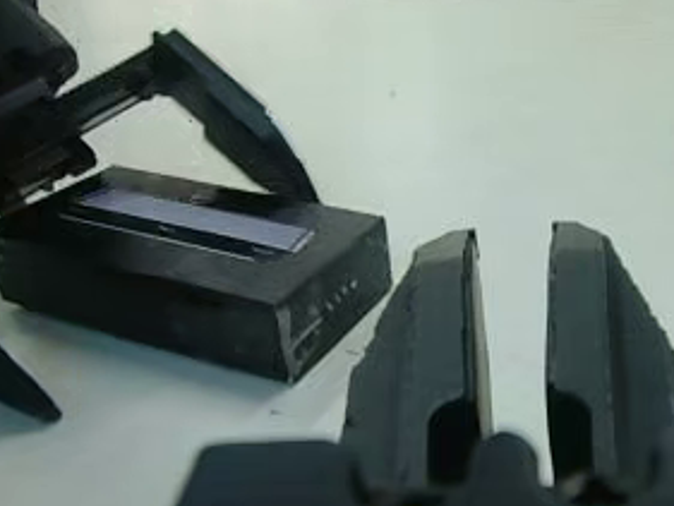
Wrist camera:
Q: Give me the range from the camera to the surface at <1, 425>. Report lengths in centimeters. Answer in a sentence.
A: The distance from the camera to the surface at <1, 425> is 20.7 cm.
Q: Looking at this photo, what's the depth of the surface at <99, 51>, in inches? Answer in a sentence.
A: The camera is separated from the surface at <99, 51> by 22.9 in.
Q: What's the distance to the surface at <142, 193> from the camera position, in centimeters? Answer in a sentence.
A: The z-distance from the camera to the surface at <142, 193> is 26.1 cm.
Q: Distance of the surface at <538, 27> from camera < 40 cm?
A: no
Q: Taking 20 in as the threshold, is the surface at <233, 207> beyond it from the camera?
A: no
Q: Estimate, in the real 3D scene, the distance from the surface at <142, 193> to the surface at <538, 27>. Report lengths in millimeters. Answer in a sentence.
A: Going straight from the surface at <142, 193> to the surface at <538, 27> covers 385 mm.
